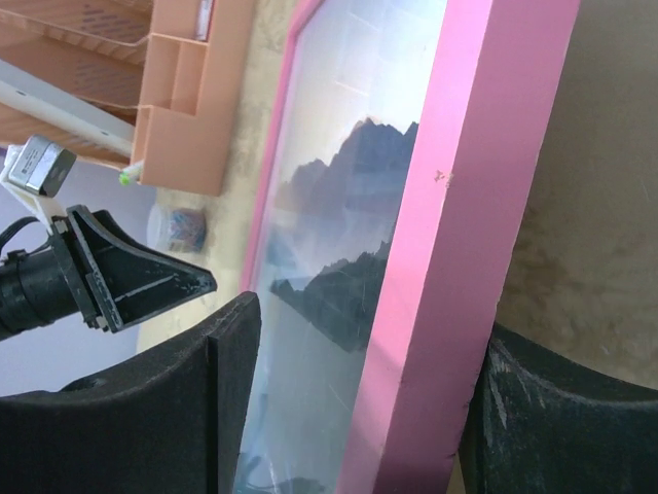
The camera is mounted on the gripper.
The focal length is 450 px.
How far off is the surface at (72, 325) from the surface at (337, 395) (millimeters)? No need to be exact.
774

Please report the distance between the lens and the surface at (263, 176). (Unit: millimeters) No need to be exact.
413

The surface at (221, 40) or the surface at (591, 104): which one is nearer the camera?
surface at (591, 104)

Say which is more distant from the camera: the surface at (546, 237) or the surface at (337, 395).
surface at (546, 237)

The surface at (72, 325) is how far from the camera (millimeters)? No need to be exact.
784

